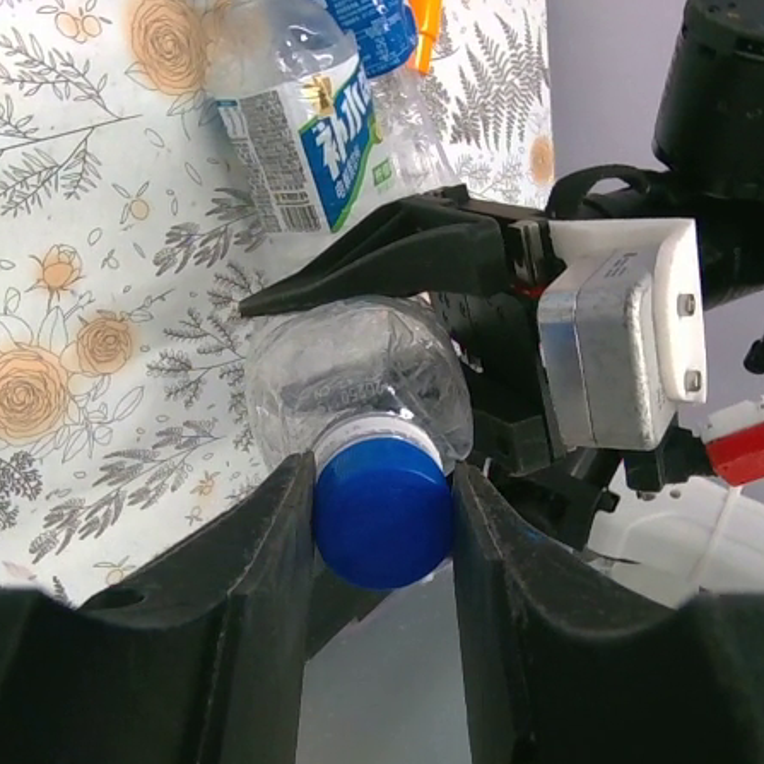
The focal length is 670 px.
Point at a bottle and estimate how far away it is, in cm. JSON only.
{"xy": [354, 382], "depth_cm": 18.4}
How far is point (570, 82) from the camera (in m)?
0.615
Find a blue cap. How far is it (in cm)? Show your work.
Position in the image: (383, 525)
Opposite edges: (382, 438), (382, 588)
Span in pixels = 588 - 438 = 150 px
Physical span ≈ 3.1 cm
Depth = focal length × physical span / span in pixels = 670 × 3.1 / 150 = 13.8 cm
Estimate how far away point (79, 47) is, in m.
0.277
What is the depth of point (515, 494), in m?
0.430
